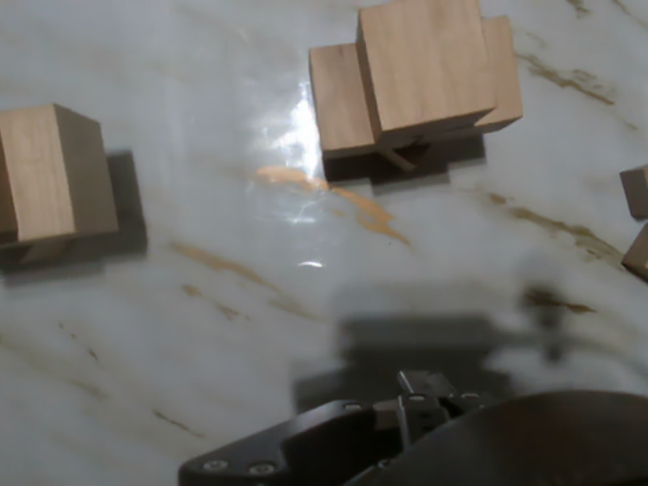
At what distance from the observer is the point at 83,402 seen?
39.8cm

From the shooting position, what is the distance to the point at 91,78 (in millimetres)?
391

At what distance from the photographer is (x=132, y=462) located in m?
0.400

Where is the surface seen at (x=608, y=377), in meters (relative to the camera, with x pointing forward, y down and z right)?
(0.402, 0.088, 0.185)

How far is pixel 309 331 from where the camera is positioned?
399 mm

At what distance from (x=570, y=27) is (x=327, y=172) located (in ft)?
0.589

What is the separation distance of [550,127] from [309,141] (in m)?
0.155

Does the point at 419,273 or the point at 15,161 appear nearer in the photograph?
the point at 15,161

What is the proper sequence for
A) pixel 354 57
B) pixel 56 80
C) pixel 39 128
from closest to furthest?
pixel 39 128 < pixel 354 57 < pixel 56 80

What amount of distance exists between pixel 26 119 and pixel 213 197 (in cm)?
13.6

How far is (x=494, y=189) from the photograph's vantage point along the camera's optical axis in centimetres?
39.7

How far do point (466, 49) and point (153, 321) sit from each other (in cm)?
25.9

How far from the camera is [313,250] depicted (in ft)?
1.303

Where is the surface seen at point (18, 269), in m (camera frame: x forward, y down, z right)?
(0.395, 0.017, -0.198)

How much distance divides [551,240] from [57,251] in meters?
0.314

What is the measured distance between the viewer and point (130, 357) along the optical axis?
398 millimetres

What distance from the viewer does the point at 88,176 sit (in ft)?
0.999

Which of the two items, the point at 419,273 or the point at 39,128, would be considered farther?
the point at 419,273

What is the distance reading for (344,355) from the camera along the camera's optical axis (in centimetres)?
40.0

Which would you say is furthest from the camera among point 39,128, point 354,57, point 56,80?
point 56,80

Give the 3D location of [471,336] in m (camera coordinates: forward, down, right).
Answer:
(0.400, 0.061, 0.097)

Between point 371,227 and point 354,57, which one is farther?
point 371,227

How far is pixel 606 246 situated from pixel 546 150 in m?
0.074
